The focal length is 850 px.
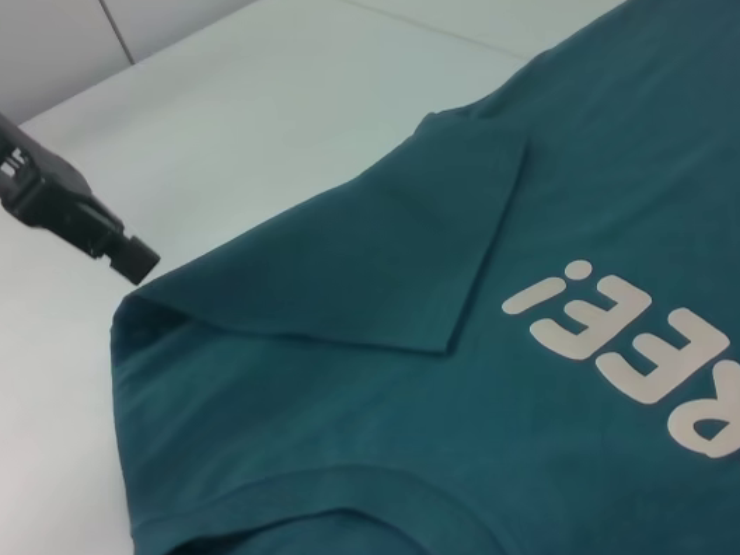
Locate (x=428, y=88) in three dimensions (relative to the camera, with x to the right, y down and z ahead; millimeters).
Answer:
(42, -137, 616)

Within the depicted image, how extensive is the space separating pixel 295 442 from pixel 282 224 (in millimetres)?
164

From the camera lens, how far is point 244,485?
38.2 cm

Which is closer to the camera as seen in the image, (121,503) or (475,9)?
(121,503)

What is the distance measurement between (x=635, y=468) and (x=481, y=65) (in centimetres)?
37.0

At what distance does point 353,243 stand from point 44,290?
21.1 centimetres

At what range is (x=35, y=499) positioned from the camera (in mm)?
420

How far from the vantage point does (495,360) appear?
0.40 meters

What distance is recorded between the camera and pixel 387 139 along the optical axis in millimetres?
582

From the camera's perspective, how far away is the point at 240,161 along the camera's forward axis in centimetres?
61.2

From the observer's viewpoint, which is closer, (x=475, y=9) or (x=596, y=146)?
(x=596, y=146)

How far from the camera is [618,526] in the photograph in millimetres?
317

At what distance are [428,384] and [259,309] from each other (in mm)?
117

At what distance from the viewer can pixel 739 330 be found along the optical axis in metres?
0.37

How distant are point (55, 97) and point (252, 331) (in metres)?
0.45

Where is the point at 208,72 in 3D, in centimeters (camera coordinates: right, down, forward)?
(-13.9, -17.7, 74.2)

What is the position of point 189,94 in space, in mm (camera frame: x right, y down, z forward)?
(-149, -152, 717)

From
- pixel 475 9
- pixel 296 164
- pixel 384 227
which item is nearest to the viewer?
pixel 384 227

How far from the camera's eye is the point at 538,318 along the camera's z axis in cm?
40.7

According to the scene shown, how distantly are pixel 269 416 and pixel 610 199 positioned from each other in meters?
0.21

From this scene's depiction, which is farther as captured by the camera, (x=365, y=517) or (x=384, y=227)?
(x=384, y=227)

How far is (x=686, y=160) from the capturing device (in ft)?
1.51

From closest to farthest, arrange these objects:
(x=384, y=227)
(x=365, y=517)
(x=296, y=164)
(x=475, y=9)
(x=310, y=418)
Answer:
(x=365, y=517), (x=310, y=418), (x=384, y=227), (x=296, y=164), (x=475, y=9)
